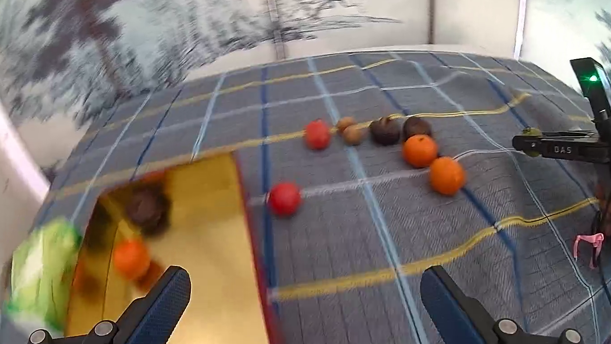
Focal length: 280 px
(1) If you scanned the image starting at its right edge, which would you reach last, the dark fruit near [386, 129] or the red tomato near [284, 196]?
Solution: The red tomato
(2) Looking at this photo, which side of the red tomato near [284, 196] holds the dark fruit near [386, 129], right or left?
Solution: Right
